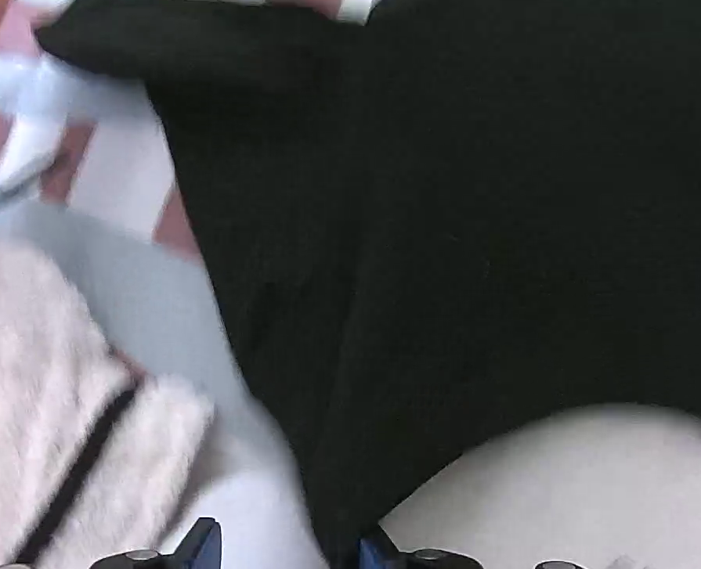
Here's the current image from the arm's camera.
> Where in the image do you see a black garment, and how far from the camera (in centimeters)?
(561, 186), 18.4 cm
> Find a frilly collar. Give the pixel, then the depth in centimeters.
There isn't a frilly collar in this view.
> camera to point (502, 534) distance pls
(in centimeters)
16.9 cm.
